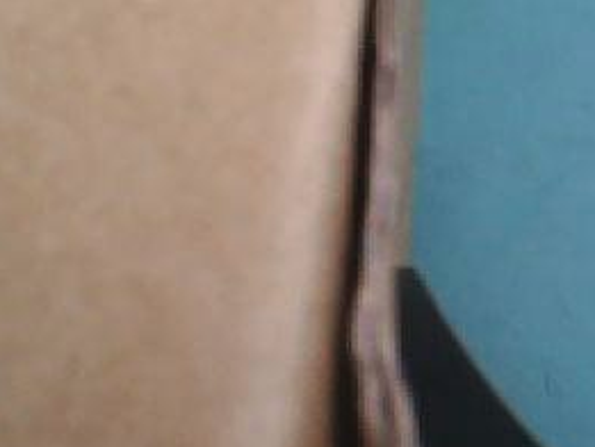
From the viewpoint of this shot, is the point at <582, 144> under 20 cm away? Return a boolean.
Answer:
False
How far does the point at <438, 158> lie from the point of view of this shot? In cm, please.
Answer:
The point at <438, 158> is at a depth of 26.6 cm.
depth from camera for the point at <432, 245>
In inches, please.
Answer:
The point at <432, 245> sits 10.3 in from the camera.
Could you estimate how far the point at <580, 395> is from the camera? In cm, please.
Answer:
Along the camera's viewing axis, the point at <580, 395> is 25.4 cm out.
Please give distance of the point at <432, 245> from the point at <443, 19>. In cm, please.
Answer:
The distance from the point at <432, 245> to the point at <443, 19> is 5.5 cm.
